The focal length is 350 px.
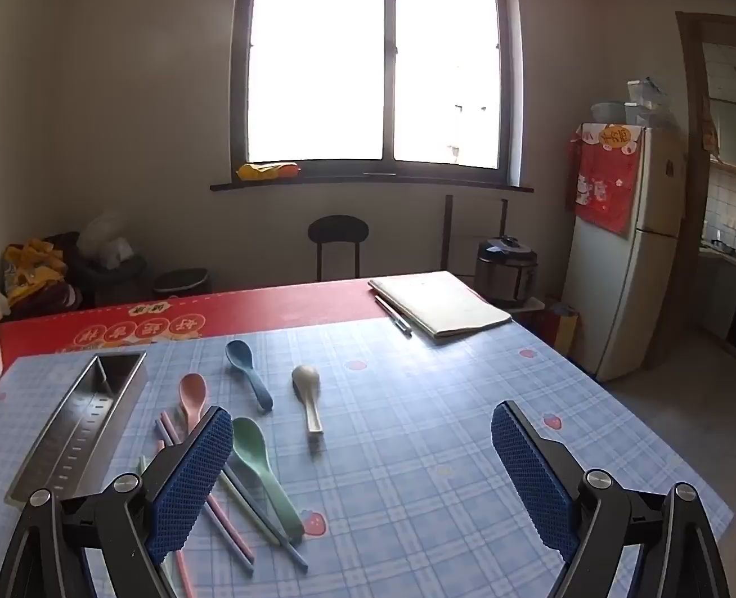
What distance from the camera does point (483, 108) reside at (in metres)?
1.614

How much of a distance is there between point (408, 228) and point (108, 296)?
1324mm

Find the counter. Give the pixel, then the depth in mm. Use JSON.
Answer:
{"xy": [421, 451], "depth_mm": 327}

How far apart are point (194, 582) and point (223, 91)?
1486 millimetres

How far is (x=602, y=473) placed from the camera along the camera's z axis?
0.064m

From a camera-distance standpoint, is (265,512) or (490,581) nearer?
(490,581)

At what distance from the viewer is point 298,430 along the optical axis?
35.3 cm

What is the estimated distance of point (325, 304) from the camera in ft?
2.176

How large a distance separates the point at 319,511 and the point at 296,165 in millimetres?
1288

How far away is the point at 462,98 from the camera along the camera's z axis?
1566 millimetres

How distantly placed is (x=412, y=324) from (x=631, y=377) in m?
1.865

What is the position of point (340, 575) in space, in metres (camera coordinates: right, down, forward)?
(-0.019, 0.206, 0.199)

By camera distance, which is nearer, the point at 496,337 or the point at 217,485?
the point at 217,485

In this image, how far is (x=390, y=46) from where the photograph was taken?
1339 millimetres

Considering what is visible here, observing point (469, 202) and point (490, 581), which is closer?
point (490, 581)

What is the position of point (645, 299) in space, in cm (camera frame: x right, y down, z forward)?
(145.3, -2.2, 139.8)

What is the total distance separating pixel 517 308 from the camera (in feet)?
4.657

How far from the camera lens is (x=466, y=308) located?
64.1 centimetres
